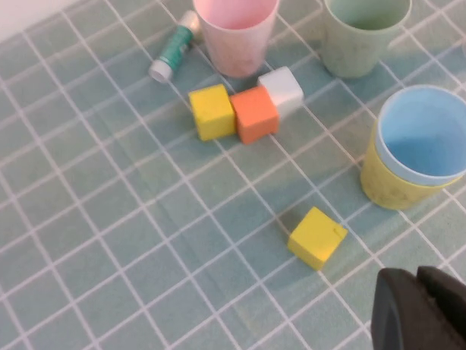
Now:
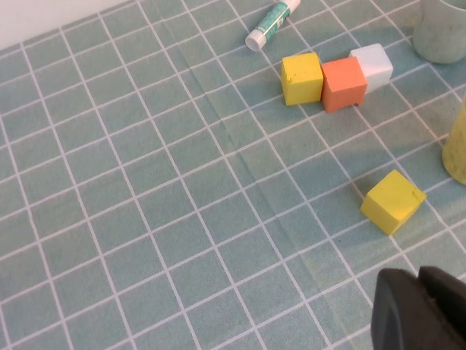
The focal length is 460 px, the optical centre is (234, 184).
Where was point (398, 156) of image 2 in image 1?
[318, 185]
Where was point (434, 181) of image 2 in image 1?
[356, 207]
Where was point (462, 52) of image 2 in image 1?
[371, 66]
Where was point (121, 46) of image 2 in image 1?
[14, 90]
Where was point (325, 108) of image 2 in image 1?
[242, 141]
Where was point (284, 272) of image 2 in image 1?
[218, 326]
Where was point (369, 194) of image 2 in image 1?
[292, 236]
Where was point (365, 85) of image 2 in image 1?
[277, 116]
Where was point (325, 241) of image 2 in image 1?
[256, 285]
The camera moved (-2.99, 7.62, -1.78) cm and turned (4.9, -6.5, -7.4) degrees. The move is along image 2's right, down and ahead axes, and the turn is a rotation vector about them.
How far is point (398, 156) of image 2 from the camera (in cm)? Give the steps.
Same point in image 1: (318, 185)
Lens distortion: small
Corrected for the turn = (318, 185) rotated by (-4.9, 6.5, 7.4) degrees = (370, 240)
Shift in y = 240 - 156 = 84 px
Pixels from centre = 240 - 184 = 56 px
Depth = (focal length * move down - pixels from centre * move ahead) / shift = (460 * 7.62 - 56 * (-1.78)) / 84 = (3505.2 - (-99.68)) / 84 = 3604.88 / 84 = 42.9 cm
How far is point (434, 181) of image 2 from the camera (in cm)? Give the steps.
Same point in image 1: (356, 207)
Lens distortion: small
Corrected for the turn = (356, 207) rotated by (-4.9, 6.5, 7.4) degrees = (408, 268)
Shift in y = 268 - 181 = 87 px
Pixels from centre = 268 - 184 = 84 px
Depth = (focal length * move down - pixels from centre * move ahead) / shift = (460 * 7.62 - 84 * (-1.78)) / 87 = (3505.2 - (-149.52)) / 87 = 3654.72 / 87 = 42.0 cm
